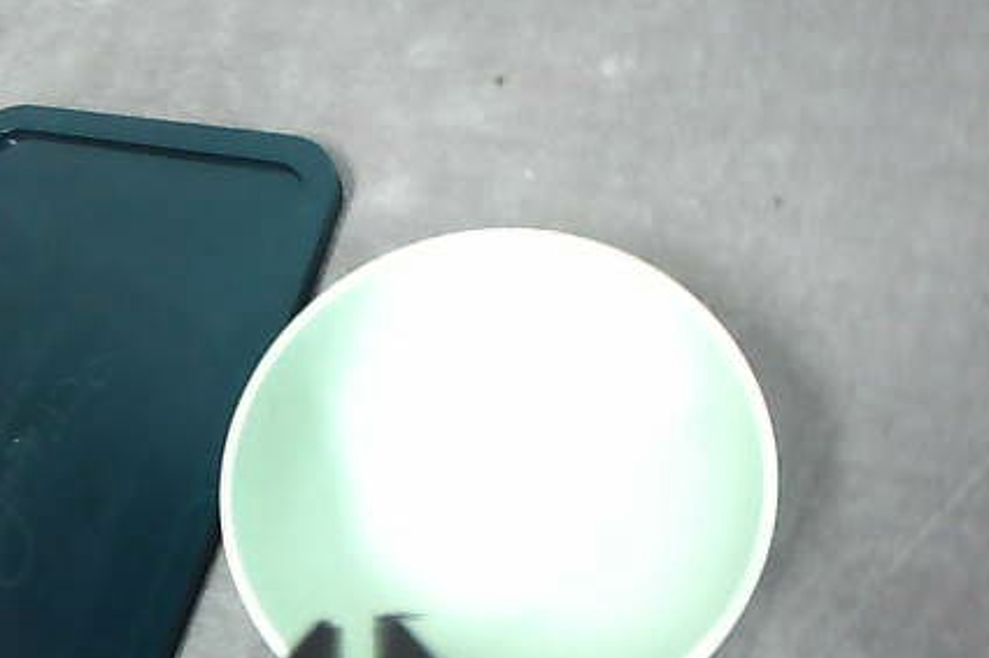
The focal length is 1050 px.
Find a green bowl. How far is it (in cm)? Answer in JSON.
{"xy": [503, 440], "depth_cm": 32.3}
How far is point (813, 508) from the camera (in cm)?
29.3
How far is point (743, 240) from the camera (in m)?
0.330
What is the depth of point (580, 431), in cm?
31.7
